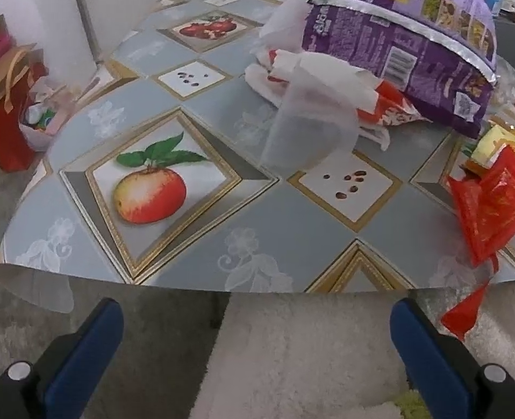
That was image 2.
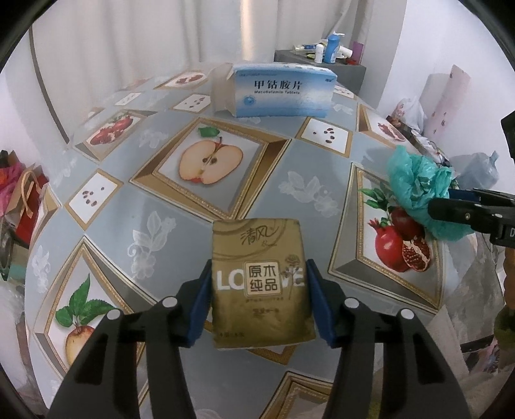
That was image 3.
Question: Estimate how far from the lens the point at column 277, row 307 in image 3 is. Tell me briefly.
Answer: About 9.4 centimetres from the camera.

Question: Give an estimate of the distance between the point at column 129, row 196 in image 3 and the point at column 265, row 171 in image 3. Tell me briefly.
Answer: Approximately 13.7 centimetres.

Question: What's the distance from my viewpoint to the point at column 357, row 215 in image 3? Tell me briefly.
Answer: 16.0 centimetres or so.

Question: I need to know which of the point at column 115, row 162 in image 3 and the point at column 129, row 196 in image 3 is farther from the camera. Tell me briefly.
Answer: That would be the point at column 115, row 162 in image 3.

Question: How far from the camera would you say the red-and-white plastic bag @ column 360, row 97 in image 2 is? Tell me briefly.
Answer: 23.5 centimetres.

